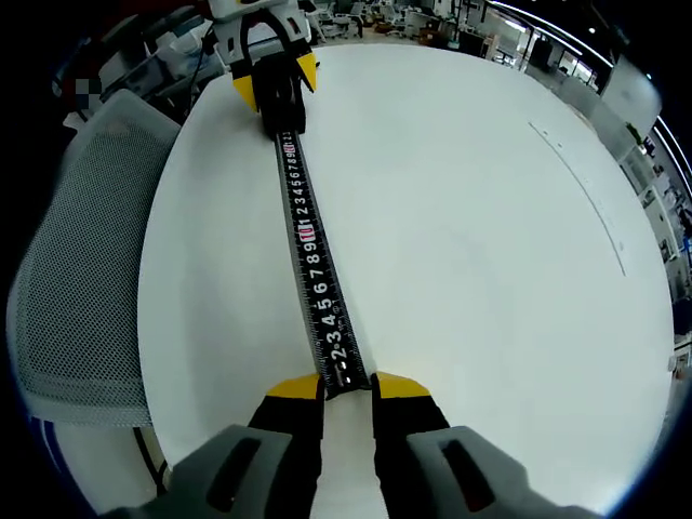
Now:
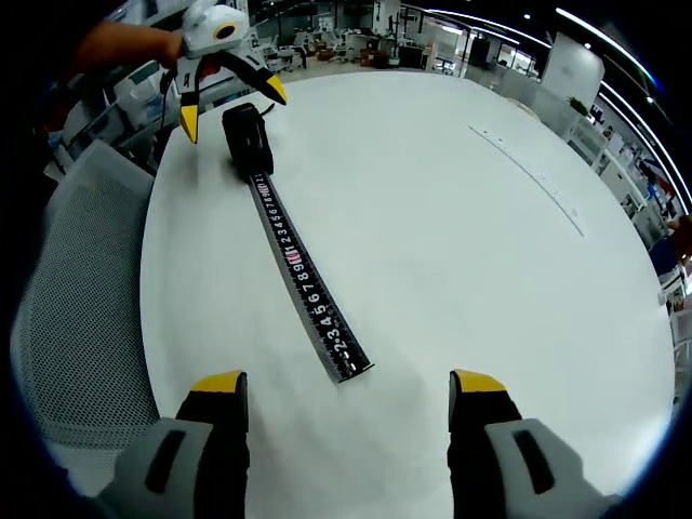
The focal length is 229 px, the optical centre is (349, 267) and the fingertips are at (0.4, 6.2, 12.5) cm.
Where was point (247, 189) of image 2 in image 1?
[272, 147]
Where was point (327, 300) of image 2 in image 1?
[335, 294]
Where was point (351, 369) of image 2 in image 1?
[346, 382]
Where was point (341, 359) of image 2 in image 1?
[335, 370]
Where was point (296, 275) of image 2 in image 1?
[305, 256]
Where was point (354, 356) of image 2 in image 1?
[352, 369]
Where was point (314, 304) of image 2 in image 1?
[318, 296]
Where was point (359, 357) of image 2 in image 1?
[357, 371]
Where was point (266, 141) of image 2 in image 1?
[300, 95]
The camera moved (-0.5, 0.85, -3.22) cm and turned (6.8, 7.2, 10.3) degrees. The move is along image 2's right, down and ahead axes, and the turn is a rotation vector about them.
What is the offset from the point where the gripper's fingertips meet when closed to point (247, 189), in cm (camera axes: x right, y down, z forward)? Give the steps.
Same point in image 1: (272, 147)
Lens distortion: large, but it mostly cancels out here
Corrected for the turn = (272, 147) rotated by (-6.8, -7.2, -10.3) degrees = (225, 192)
Shift in x = 225 - 247 = -22 px
Pixels from centre = 225 - 349 = -124 px
Depth = (focal length × move right - pixels from centre × move ahead) / shift = (229 × (-0.5) - (-124) × (-3.22)) / (-22) = (-114.5 - 399.28) / (-22) = -513.78 / (-22) = 23.4 cm
Right of the camera ≈ -11.8 cm
Down from the camera ≈ -8.9 cm
Offset = (right, down, depth) - fingertips = (-11.8, -8.9, 23.4) - (0.4, 6.2, 12.5) = (-12.2, -15.1, 10.9) cm
Between the fingers? no
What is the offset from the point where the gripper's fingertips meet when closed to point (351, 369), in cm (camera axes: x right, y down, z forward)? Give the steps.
Same point in image 1: (346, 382)
Lens distortion: small
Corrected for the turn = (346, 382) rotated by (-6.8, -7.2, -10.3) degrees = (341, 420)
Shift in y = 420 - 369 = 51 px
Pixels from centre = 420 - 267 = 153 px
Depth = (focal length × move down - pixels from centre × move ahead) / shift = (229 × 0.85 - 153 × (-3.22)) / 51 = (194.65 - (-492.66)) / 51 = 687.31 / 51 = 13.5 cm
Right of the camera ≈ 0.2 cm
Down from the camera ≈ 6.4 cm
Offset = (right, down, depth) - fingertips = (0.2, 6.4, 13.5) - (0.4, 6.2, 12.5) = (-0.2, 0.2, 1.0) cm
Between the fingers? maybe
